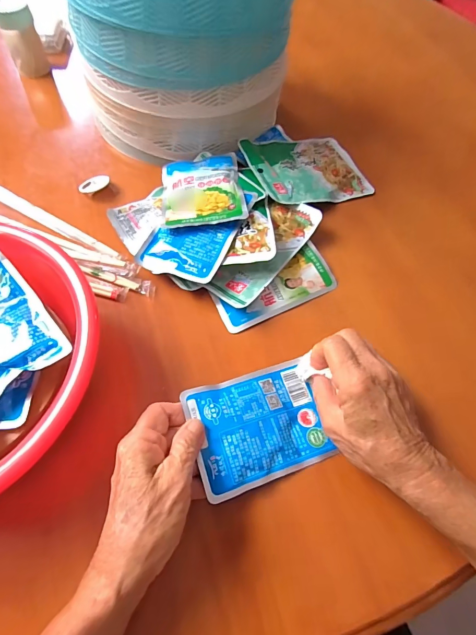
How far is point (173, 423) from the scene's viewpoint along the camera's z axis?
28.3 cm

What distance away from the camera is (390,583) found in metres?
0.267

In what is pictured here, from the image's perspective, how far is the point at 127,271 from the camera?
0.362 metres

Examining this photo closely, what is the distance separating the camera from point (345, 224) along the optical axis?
418 mm

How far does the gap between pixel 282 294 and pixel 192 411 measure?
14.9 cm

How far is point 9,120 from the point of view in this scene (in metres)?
0.486

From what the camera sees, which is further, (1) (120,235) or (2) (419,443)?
(1) (120,235)

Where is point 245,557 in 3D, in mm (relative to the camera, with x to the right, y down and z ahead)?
(6, 177, 266)

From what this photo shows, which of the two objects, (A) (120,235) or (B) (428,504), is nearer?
(B) (428,504)

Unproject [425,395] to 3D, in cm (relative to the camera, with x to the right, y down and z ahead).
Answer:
(17.4, 7.3, 33.6)

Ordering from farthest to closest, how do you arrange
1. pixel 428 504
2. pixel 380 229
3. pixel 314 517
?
1. pixel 380 229
2. pixel 314 517
3. pixel 428 504

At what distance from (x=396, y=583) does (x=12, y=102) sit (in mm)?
704

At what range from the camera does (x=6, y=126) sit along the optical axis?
47.9 cm

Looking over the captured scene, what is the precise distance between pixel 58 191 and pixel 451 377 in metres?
0.471

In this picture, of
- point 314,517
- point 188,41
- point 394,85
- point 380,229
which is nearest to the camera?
point 314,517

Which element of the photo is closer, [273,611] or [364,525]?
[273,611]

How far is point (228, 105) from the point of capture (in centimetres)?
39.9

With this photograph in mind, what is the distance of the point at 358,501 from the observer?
11.40 inches

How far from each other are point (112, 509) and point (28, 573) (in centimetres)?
10.4

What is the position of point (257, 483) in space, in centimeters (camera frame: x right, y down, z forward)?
(1.5, 13.0, 28.3)

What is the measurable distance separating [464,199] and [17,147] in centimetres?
57.5

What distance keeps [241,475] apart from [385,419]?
0.383 feet

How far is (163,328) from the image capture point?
13.80 inches
